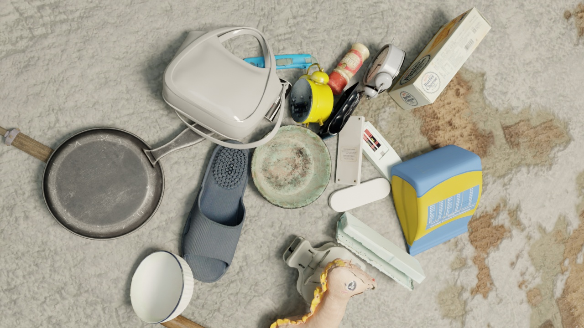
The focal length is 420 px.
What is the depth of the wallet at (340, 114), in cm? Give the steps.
Edge pixels: (359, 83), (322, 139)
Actual size ≈ 12.8 cm
Size in the image = sqrt((359 - 322)^2 + (139 - 83)^2) = 67 px
Distance = focal length * actual size / size in the image = 420 * 12.8 / 67 = 80.2 cm
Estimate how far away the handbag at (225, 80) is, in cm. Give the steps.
Edge pixels: (162, 85), (288, 85)
Actual size ≈ 22.3 cm
Size in the image = 288 - 162 = 126 px
Distance = focal length * actual size / size in the image = 420 * 22.3 / 126 = 74.3 cm
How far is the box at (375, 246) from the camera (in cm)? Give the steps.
Edge pixels: (336, 223), (421, 281)
Actual size ≈ 20.5 cm
Size in the image = sqrt((421 - 336)^2 + (281 - 223)^2) = 103 px
Distance = focal length * actual size / size in the image = 420 * 20.5 / 103 = 83.6 cm
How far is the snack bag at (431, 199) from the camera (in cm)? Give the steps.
Edge pixels: (436, 149), (436, 245)
Actual size ≈ 20.0 cm
Size in the image = 245 - 149 = 96 px
Distance = focal length * actual size / size in the image = 420 * 20.0 / 96 = 87.5 cm
